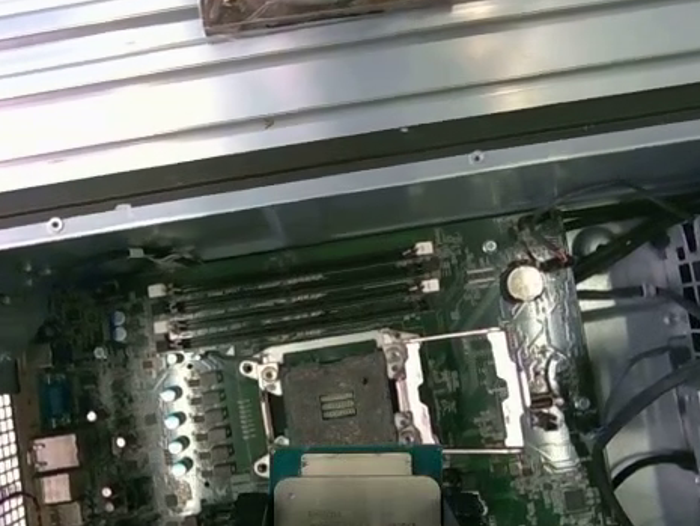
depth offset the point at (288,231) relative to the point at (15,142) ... -5.9 cm.
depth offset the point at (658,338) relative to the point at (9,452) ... 7.5 cm.
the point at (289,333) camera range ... 33.3 cm.
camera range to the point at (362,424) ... 32.6 cm.
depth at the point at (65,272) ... 28.9 cm.
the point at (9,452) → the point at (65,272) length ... 9.3 cm.
